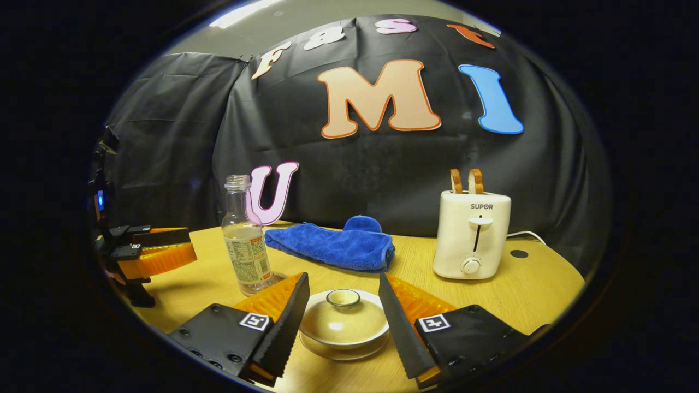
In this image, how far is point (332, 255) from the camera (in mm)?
326

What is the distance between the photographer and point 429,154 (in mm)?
454

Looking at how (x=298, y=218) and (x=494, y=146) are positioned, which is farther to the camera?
(x=298, y=218)

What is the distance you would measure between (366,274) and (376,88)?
60.1 centimetres

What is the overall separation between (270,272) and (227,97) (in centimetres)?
143.2

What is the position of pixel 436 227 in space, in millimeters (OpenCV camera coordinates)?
(268, 94, 490)

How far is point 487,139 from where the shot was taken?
14.06 inches

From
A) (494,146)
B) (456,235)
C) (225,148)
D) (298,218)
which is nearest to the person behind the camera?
(456,235)

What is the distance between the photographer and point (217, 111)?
83.1 cm

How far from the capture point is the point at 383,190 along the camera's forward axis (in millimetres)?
544

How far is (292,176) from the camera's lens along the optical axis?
677 mm

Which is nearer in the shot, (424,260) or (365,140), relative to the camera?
(424,260)

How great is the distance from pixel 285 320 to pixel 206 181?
132.6cm

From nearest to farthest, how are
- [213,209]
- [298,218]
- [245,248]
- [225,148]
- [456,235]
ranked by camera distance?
[245,248], [456,235], [298,218], [225,148], [213,209]

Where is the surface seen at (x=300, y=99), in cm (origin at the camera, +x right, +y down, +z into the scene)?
(-20.3, -47.5, 58.7)

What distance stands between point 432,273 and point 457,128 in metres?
0.437

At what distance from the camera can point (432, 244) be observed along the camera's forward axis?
1.475 feet

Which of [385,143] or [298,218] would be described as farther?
[298,218]

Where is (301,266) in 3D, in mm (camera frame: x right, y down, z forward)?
(-102, 156, 335)

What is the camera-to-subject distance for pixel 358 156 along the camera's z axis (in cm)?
54.7

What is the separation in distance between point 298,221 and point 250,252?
1.717 feet

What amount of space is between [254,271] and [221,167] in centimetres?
107.8

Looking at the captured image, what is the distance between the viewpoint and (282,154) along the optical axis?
68.0 centimetres
